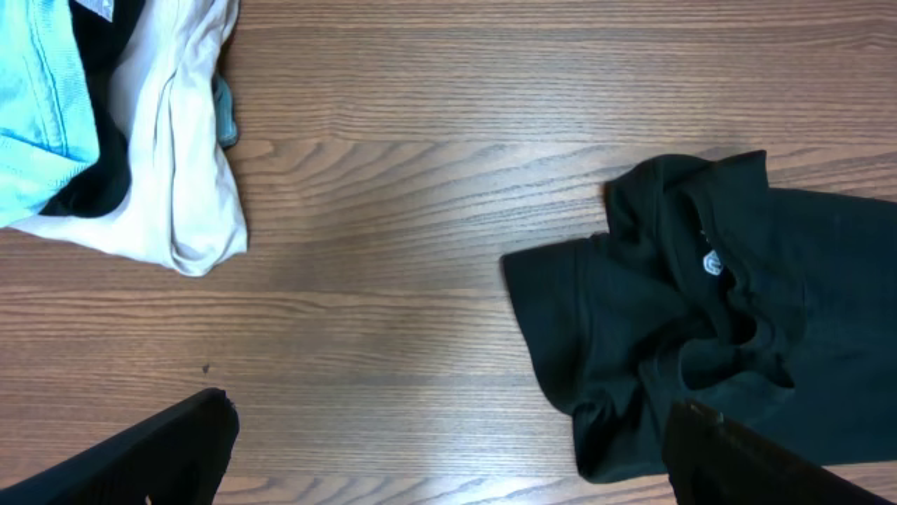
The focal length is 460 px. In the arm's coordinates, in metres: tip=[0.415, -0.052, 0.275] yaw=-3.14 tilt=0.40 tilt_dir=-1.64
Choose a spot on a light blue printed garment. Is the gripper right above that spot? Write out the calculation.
Light blue printed garment: pixel (48, 128)
Going straight down, the gripper lands at: (437, 273)
Gap right in the image: about -0.213 m
Gap up in the image: about 0.090 m
Image right, in the arm's axes = (cos(yaw), sin(yaw)) = (cos(-3.14), sin(-3.14)) = (-1.000, -0.002)
Image up, in the arm's axes = (-sin(yaw), cos(yaw)) = (0.002, -1.000)
Move = gap right * image right + gap up * image up = -0.213 * (-1.000, -0.002) + 0.090 * (0.002, -1.000) = (0.213, -0.090) m
New position = tip + move = (0.415, -0.052) + (0.213, -0.090) = (0.628, -0.142) m
Distance to move = sqrt(0.213^2 + (-0.090)^2) = 0.231 m
Lined up (within 0.02 m)? 0.231 >= 0.02, so no
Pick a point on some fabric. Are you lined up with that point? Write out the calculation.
Fabric: pixel (226, 125)
Going straight down, the gripper lands at: (437, 273)
Gap right in the image: about -0.160 m
Gap up in the image: about 0.113 m
Image right, in the arm's axes = (cos(yaw), sin(yaw)) = (cos(-3.14), sin(-3.14)) = (-1.000, -0.002)
Image up, in the arm's axes = (-sin(yaw), cos(yaw)) = (0.002, -1.000)
Move = gap right * image right + gap up * image up = -0.160 * (-1.000, -0.002) + 0.113 * (0.002, -1.000) = (0.160, -0.113) m
New position = tip + move = (0.415, -0.052) + (0.160, -0.113) = (0.575, -0.165) m
Distance to move = sqrt(0.160^2 + (-0.113)^2) = 0.196 m
Lined up (within 0.02 m)? 0.196 >= 0.02, so no
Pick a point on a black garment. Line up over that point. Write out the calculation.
Black garment: pixel (721, 303)
Going straight down, the gripper lands at: (437, 273)
Gap right in the image: about 0.225 m
Gap up in the image: about -0.019 m
Image right, in the arm's axes = (cos(yaw), sin(yaw)) = (cos(-3.14), sin(-3.14)) = (-1.000, -0.002)
Image up, in the arm's axes = (-sin(yaw), cos(yaw)) = (0.002, -1.000)
Move = gap right * image right + gap up * image up = 0.225 * (-1.000, -0.002) + (-0.019) * (0.002, -1.000) = (-0.225, 0.019) m
New position = tip + move = (0.415, -0.052) + (-0.225, 0.019) = (0.190, -0.033) m
Distance to move = sqrt((-0.225)^2 + 0.019^2) = 0.226 m
Lined up before the move (within 0.02 m)? 0.226 >= 0.02, so no
